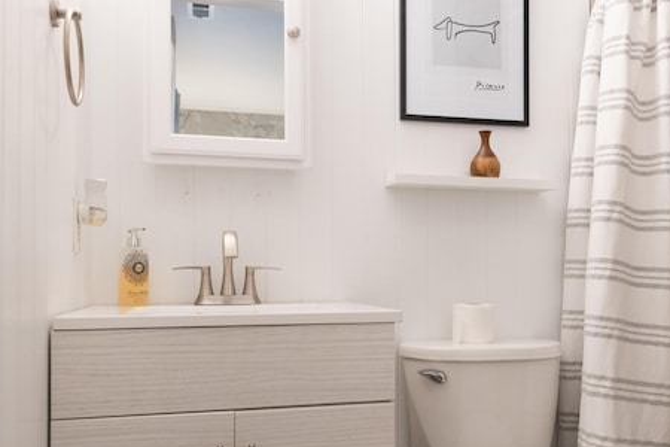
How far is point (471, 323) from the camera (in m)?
1.761
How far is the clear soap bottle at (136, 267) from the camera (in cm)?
158.8
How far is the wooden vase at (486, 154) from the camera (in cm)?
186.9
